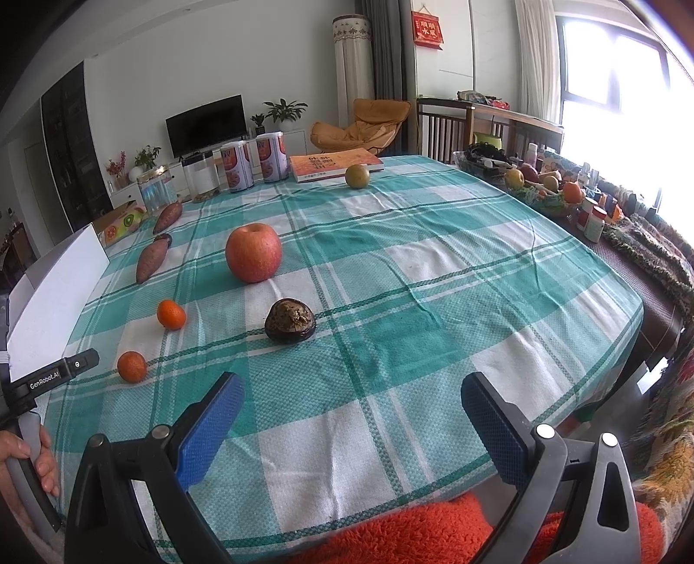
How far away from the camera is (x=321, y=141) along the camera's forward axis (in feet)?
5.80

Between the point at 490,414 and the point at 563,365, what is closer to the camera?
the point at 490,414

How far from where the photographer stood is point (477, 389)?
0.09 meters

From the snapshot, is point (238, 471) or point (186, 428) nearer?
point (186, 428)

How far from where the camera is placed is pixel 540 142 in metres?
2.02

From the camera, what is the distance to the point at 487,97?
186.5cm

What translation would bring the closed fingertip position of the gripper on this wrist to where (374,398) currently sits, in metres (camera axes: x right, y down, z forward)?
(0.015, 0.035, 0.053)

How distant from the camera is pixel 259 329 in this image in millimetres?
237

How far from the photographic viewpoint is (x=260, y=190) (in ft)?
1.78

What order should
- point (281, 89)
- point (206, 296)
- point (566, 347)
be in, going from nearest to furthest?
point (566, 347), point (206, 296), point (281, 89)

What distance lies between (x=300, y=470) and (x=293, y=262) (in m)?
0.23

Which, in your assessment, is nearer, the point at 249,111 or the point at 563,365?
the point at 563,365

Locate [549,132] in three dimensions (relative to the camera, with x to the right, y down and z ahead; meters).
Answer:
(2.126, -1.788, 1.843)

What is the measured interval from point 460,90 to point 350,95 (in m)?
1.14

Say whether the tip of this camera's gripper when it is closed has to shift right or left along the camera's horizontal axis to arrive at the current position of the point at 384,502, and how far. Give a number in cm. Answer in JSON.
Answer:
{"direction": "right", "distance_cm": 1.9}

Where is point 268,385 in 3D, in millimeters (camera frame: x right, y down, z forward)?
(-64, 68, 193)

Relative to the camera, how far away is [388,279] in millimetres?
281

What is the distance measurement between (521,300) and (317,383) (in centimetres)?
22.0

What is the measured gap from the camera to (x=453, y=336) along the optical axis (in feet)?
0.72

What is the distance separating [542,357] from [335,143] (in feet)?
6.54

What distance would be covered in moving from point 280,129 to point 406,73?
4.702 ft

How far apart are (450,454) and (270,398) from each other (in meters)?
0.14

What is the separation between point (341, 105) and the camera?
229.2 centimetres

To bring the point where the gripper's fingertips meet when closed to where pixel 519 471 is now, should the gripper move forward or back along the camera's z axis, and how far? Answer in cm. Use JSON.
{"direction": "back", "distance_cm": 7.4}

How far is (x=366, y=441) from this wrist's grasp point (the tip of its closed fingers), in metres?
0.07

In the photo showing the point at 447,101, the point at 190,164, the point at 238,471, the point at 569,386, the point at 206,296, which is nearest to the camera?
the point at 238,471

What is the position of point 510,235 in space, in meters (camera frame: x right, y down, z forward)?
(0.238, -0.095, 0.342)
